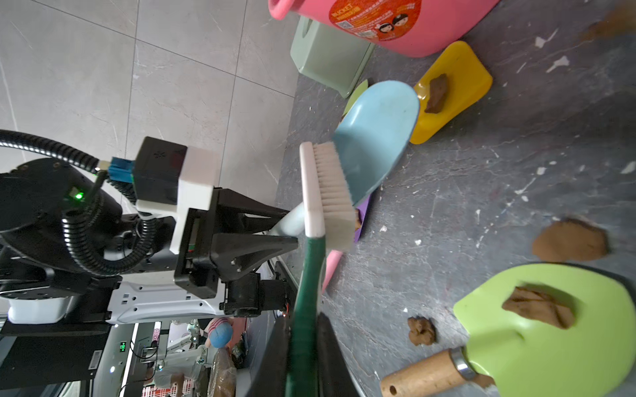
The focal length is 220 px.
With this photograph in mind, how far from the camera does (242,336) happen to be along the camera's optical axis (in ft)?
2.44

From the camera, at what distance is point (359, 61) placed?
1.193ft

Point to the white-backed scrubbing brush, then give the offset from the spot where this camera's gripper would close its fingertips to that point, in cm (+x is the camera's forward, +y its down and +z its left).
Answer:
[330, 192], offset (2.8, -5.4, -1.2)

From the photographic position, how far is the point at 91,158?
0.488ft

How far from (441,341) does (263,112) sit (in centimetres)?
68.8

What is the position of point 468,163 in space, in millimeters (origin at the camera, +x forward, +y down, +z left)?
(206, -30, -151)

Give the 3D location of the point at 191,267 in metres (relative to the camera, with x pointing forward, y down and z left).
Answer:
(0.190, 0.055, 0.097)

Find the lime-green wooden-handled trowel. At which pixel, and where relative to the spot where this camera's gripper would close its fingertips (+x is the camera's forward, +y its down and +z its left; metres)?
[516,344], offset (0.065, 0.047, -0.151)

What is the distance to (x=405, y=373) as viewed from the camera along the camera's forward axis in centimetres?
20.6

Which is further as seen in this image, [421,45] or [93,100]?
[93,100]

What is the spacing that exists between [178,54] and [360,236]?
66.6cm

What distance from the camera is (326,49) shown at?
1.129ft

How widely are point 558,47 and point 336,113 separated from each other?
0.31 meters

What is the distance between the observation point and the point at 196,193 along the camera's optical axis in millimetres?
147

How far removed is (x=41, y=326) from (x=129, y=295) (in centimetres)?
10.9

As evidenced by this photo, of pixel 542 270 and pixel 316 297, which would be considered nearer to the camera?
pixel 316 297

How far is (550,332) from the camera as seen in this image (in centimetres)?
14.6

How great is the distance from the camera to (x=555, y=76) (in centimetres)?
16.1

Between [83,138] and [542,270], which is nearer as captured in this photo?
[542,270]

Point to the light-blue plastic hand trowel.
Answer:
(375, 138)
